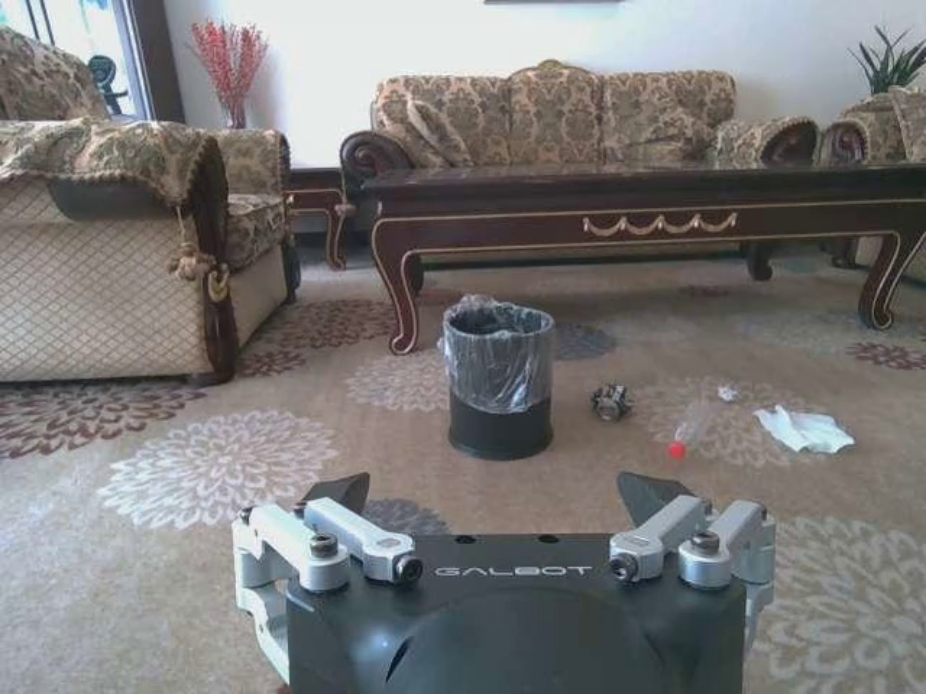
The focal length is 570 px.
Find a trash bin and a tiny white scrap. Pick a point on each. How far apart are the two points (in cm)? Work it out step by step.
Trash bin: at (498, 379), depth ≈ 108.8 cm
Tiny white scrap: at (727, 391), depth ≈ 138.5 cm
Gap in the image plane ≈ 57.5 cm
Depth gap = 138.5 - 108.8 = 29.7 cm
Distance = √(gap in the image plane² + depth gap²) = √(57.5² + 29.7²) = 64.7 cm
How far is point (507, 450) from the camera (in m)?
1.138
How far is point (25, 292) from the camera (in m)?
1.395
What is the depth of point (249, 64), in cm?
319.0
